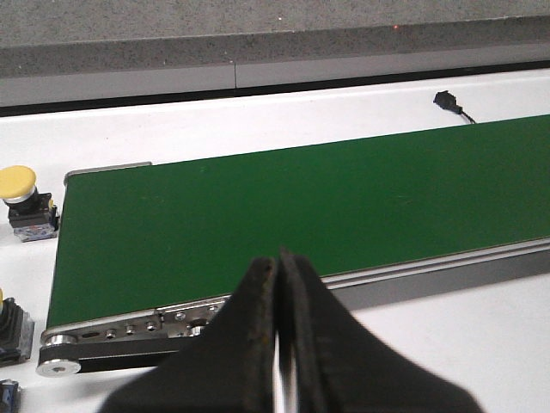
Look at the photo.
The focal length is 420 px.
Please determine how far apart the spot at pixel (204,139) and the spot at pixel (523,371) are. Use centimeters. 40.9cm
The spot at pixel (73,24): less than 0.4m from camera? no
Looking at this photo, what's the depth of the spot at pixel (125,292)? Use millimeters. 320mm
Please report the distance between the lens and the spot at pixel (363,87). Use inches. 24.4in
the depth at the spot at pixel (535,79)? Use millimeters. 645mm
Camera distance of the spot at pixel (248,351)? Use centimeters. 7.0cm
